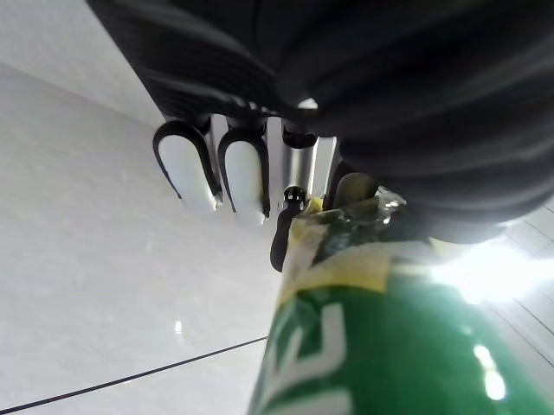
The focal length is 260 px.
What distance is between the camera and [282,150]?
12.0cm

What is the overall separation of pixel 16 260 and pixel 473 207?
664mm

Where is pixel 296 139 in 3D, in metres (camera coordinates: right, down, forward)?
(0.005, -0.034, 0.112)

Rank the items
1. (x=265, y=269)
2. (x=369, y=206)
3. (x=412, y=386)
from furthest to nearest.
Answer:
(x=265, y=269)
(x=369, y=206)
(x=412, y=386)

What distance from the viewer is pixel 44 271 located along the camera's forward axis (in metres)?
0.485

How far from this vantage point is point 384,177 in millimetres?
72

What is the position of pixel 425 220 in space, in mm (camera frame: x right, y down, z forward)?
(45, 0, 84)

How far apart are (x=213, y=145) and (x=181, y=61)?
42 mm

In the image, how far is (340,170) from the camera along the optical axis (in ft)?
0.337

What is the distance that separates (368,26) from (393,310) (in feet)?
0.191

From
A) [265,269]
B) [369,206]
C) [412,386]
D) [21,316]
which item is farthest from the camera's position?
[265,269]

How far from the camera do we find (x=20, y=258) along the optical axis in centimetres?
46.8

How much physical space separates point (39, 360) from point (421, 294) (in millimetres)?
552

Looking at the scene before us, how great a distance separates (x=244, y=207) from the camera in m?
0.123

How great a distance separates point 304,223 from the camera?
0.348 ft

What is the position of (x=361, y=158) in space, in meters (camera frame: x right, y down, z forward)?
(0.021, -0.017, 0.072)

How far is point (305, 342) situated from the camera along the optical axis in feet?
0.203

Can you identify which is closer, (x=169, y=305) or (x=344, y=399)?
(x=344, y=399)

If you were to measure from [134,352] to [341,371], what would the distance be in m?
0.573

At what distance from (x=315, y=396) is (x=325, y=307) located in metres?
0.020

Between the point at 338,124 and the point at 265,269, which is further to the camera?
the point at 265,269

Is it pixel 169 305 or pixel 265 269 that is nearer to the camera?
pixel 169 305

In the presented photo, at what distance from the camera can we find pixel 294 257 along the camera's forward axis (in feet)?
0.299
